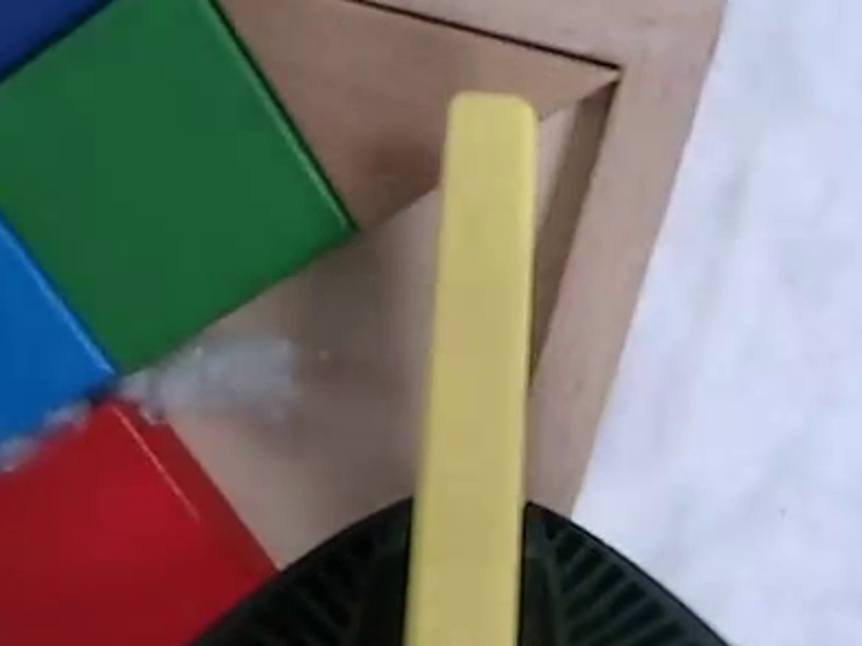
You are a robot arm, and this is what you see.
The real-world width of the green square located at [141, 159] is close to 3.4 centimetres.
